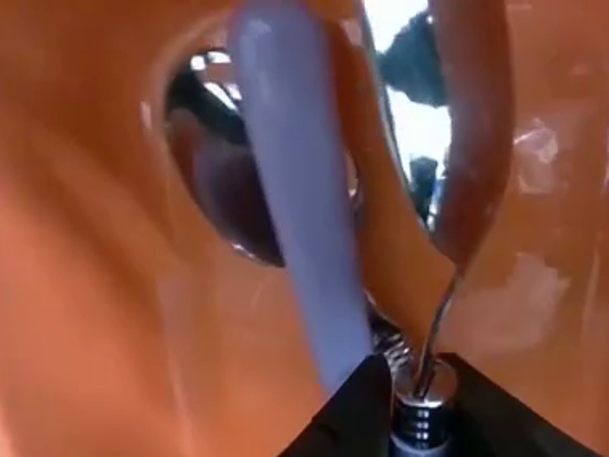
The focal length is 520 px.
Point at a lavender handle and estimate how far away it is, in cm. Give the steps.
Location: (296, 208)
Endpoints: (267, 201), (345, 184)
Apparent size = √((345 - 267)² + (201 - 184)²) = 80 px
Actual size ≈ 1.7 cm
Distance = focal length × actual size / apparent size = 520 × 1.7 / 80 = 11.1 cm
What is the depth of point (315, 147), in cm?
10.7
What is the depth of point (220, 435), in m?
0.16
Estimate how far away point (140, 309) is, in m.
0.14
